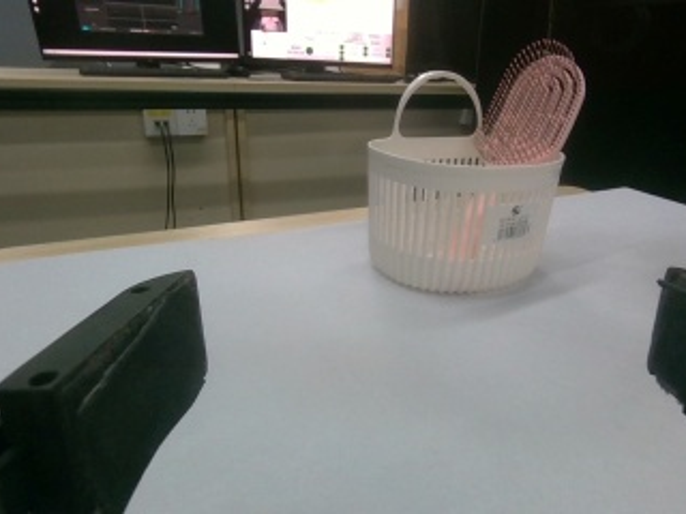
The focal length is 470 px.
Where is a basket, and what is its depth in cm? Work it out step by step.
Position in the image: (459, 210)
Endpoints: (370, 164), (549, 209)
Span in the image = sqrt((549 - 370)^2 + (209 - 164)^2) = 185 px
Physical span ≈ 13.9 cm
Depth = focal length * physical span / span in the image = 470 * 13.9 / 185 = 35.3 cm
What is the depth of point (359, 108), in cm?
159.4
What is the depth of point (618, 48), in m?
1.095
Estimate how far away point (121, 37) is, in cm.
150.0
